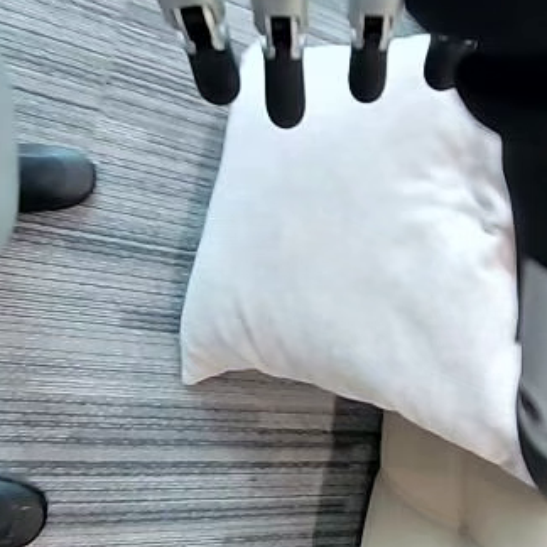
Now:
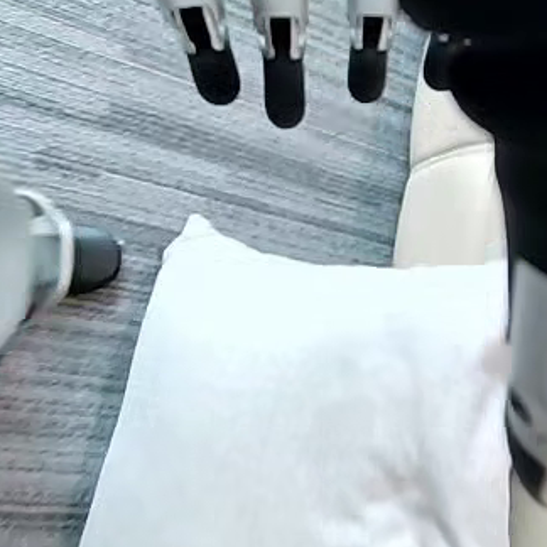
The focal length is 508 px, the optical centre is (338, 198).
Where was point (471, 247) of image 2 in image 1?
hidden
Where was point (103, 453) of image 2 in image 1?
[203, 217]
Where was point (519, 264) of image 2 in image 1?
on the gripper
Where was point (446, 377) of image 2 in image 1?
hidden
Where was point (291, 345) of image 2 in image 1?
hidden
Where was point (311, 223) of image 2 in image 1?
hidden
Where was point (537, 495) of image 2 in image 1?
on the gripper
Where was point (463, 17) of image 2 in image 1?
on the gripper
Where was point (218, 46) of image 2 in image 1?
on the gripper
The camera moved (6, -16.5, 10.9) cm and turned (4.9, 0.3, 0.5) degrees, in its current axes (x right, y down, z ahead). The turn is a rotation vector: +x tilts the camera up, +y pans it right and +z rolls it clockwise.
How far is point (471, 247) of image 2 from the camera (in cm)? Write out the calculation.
In image 1: hidden, so can't triangulate
Estimated depth ≈ 46.4 cm
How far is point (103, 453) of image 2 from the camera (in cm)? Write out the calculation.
In image 1: (203, 217)
Lens distortion: small
Without the rotation = (203, 217) rotated by (-4.9, -0.3, -0.5) degrees = (200, 262)
Disparity in y = 262 − 453 = -191 px
Pixels from centre = 262 − 198 = 64 px
Depth = (focal length × move down − pixels from centre × move ahead) ÷ disparity = (508 × (-16.5) − 64 × 10.9) ÷ (-191) = (-8382 − 697.6) ÷ (-191) = -9079.6 ÷ (-191) = 47.5 cm
